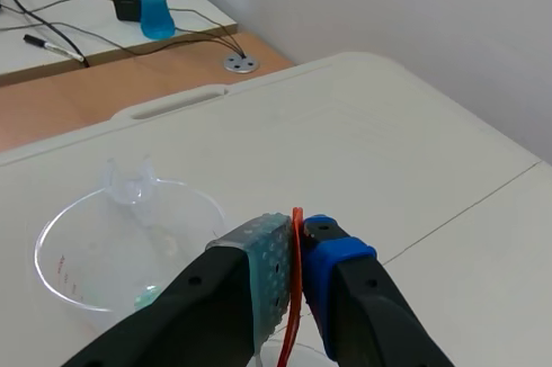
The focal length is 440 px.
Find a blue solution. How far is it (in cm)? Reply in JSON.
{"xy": [158, 25], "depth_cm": 91.2}
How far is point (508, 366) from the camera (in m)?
0.31
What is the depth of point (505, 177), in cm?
44.4
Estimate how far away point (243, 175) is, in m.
0.40
